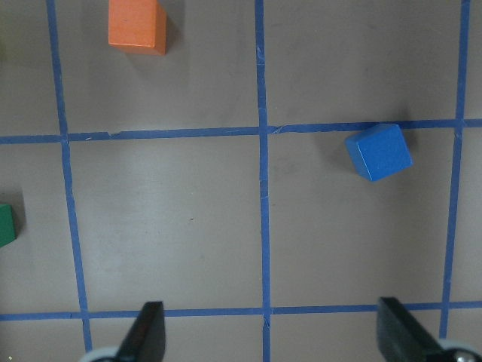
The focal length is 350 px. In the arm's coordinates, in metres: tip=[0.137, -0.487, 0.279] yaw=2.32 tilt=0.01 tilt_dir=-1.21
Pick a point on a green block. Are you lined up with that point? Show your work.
Green block: at (7, 230)
Where the gripper would land: (255, 202)
Error right in the image ≈ -0.311 m
Error up in the image ≈ -0.025 m
Image right, in the arm's axes = (cos(yaw), sin(yaw)) = (cos(2.32), sin(2.32)) = (-0.681, 0.732)
Image up, in the arm's axes = (-sin(yaw), cos(yaw)) = (-0.732, -0.681)
Move = error right × image right + error up × image up = -0.311 × (-0.681, 0.732) + (-0.025) × (-0.732, -0.681) = (0.230, -0.211) m
New position = tip + move = (0.137, -0.487) + (0.230, -0.211) = (0.367, -0.698) m
Distance to move = √(0.230² + (-0.211)²) = 0.312 m
Lined up (within 0.02 m)? 0.312 ≥ 0.02, so no
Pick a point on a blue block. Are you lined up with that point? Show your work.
Blue block: at (379, 152)
Where the gripper would land: (255, 202)
Error right in the image ≈ 0.134 m
Error up in the image ≈ 0.061 m
Image right, in the arm's axes = (cos(yaw), sin(yaw)) = (cos(2.32), sin(2.32)) = (-0.681, 0.732)
Image up, in the arm's axes = (-sin(yaw), cos(yaw)) = (-0.732, -0.681)
Move = error right × image right + error up × image up = 0.134 × (-0.681, 0.732) + 0.061 × (-0.732, -0.681) = (-0.136, 0.057) m
New position = tip + move = (0.137, -0.487) + (-0.136, 0.057) = (0.001, -0.430) m
Distance to move = √((-0.136)² + 0.057²) = 0.147 m
Lined up (within 0.02 m)? 0.147 ≥ 0.02, so no
